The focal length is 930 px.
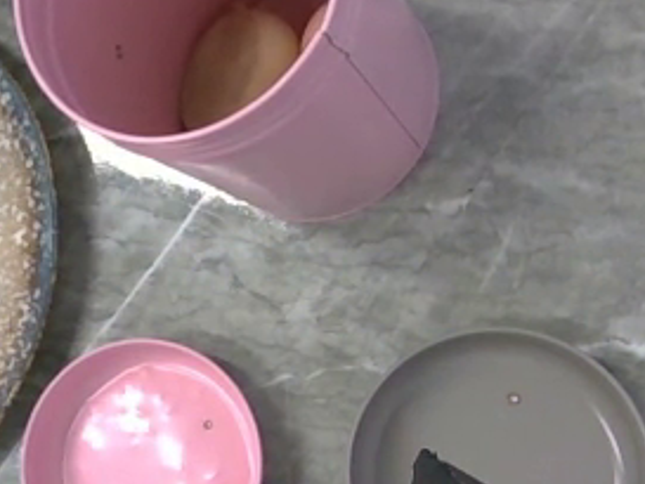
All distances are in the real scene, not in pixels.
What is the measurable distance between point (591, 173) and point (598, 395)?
0.286 feet

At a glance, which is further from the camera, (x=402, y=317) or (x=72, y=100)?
(x=402, y=317)

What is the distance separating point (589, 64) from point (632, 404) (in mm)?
135

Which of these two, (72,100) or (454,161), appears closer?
(72,100)

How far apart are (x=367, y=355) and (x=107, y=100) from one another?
0.16 meters

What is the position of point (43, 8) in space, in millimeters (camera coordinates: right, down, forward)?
(-90, -75, 299)

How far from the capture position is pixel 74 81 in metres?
0.30

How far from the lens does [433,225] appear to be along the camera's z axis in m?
0.41

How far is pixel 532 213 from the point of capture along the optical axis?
1.297 feet

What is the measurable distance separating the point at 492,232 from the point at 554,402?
0.07m

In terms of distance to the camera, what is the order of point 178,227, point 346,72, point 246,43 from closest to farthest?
point 346,72
point 246,43
point 178,227

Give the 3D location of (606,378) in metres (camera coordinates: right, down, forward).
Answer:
(0.104, 0.052, 0.362)

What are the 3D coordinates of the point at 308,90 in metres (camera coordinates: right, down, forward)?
(-0.005, -0.043, 0.277)

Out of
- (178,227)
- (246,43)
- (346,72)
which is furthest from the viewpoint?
(178,227)

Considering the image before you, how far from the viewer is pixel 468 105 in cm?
40.7

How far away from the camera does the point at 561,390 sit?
378mm

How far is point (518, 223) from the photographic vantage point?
396mm

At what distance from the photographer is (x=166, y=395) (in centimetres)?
42.0

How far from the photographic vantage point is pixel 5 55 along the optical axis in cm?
47.2

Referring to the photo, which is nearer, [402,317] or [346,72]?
[346,72]

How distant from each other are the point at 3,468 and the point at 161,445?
96 millimetres

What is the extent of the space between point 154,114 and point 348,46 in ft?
0.40

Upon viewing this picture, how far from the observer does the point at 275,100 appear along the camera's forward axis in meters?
0.27
